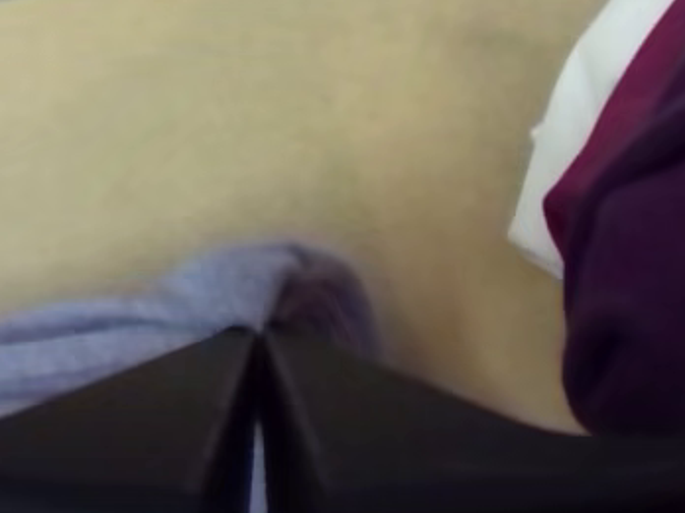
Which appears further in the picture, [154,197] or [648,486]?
[154,197]

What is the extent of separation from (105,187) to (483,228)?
11.2 centimetres

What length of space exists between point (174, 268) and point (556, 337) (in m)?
0.11

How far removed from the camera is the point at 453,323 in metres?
0.18

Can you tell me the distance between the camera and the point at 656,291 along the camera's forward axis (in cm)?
6.7

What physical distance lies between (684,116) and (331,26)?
0.15 meters

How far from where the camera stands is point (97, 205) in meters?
0.19

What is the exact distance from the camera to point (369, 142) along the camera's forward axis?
0.20m

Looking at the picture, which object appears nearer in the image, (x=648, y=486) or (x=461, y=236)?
(x=648, y=486)

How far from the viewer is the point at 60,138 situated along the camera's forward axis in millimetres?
200

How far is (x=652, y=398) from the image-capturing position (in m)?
0.07

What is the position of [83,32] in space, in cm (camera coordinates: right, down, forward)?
(-8.8, -7.6, 20.9)

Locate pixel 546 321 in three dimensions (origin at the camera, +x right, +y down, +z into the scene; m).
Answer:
(0.057, 0.019, 0.183)

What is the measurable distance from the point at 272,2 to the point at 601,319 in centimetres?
17.4

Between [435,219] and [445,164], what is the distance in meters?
0.02

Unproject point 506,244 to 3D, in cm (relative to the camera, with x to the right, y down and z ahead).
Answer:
(4.7, -0.3, 18.9)

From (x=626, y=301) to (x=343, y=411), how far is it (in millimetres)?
32

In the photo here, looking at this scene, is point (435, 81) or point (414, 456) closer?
point (414, 456)

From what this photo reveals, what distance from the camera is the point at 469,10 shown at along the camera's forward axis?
0.21 metres

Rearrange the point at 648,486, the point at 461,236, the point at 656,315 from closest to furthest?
the point at 648,486, the point at 656,315, the point at 461,236

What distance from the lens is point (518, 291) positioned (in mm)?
186

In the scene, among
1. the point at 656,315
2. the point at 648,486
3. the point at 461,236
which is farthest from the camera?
the point at 461,236

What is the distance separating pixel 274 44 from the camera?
0.677 ft
